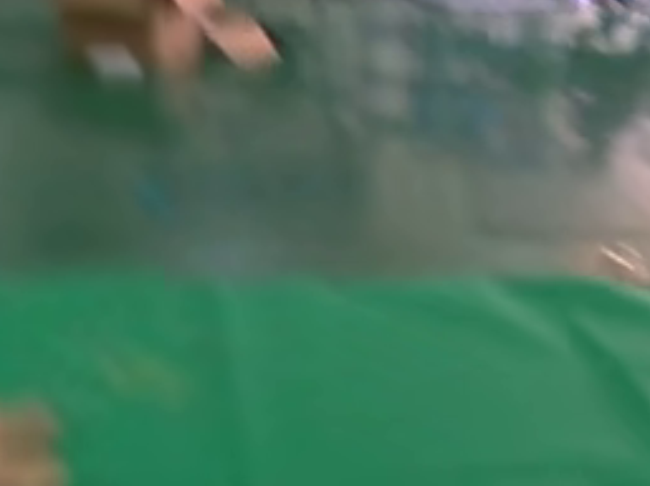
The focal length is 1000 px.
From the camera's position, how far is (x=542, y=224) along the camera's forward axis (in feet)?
10.347

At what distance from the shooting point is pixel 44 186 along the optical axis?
10.317ft

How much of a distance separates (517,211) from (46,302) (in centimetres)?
262.8

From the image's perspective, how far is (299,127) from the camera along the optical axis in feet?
12.812

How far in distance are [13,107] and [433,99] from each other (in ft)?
5.799

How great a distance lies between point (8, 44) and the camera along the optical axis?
478.9 cm

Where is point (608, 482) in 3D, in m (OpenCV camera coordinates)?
(0.165, 0.139, 0.569)

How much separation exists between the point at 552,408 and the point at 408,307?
0.163 meters

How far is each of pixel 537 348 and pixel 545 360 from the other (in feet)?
0.057

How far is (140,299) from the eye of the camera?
0.751m

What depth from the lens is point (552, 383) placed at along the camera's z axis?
67.1 centimetres

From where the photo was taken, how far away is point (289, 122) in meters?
3.928

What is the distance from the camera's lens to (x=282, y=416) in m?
0.617

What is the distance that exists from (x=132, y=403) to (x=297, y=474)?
0.124 m

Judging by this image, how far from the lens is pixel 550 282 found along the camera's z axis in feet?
2.702

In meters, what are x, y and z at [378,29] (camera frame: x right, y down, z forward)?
(0.288, -1.152, 5.412)

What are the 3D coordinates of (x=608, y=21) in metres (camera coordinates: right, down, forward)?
(1.727, -1.345, 6.074)

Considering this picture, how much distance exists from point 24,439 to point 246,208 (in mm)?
2549
